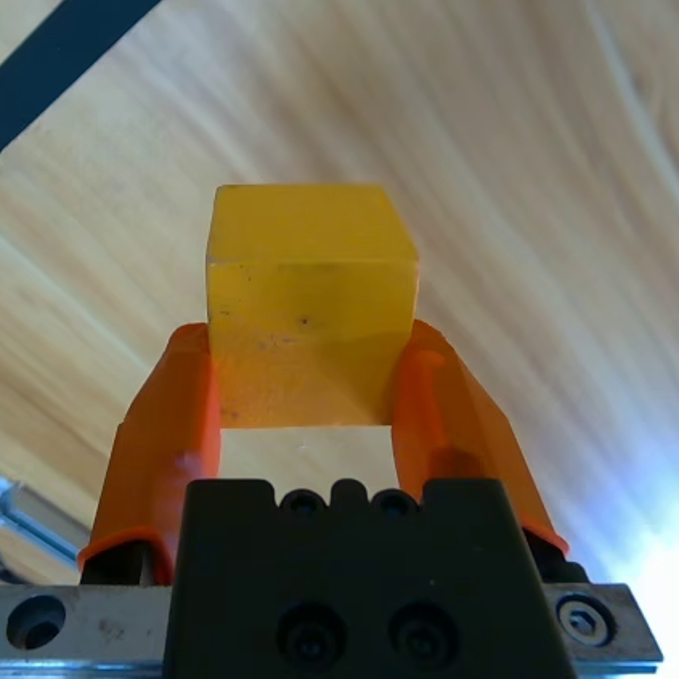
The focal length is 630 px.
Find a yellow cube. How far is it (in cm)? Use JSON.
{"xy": [312, 265], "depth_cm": 11.8}
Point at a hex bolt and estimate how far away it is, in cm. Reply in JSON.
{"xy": [583, 622], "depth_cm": 7.9}
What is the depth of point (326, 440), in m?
0.304
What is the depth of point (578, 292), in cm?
25.0
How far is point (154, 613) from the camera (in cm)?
7.6
